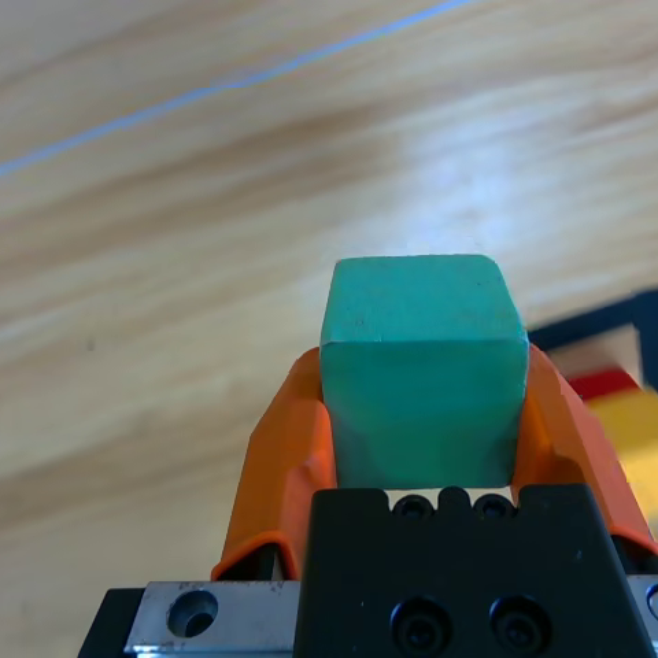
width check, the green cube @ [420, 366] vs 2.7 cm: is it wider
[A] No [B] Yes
[B]
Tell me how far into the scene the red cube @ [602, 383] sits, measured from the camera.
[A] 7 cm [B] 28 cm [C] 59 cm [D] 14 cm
[B]
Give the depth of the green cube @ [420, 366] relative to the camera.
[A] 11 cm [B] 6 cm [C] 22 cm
[A]
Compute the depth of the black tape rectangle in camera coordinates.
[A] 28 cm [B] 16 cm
[A]
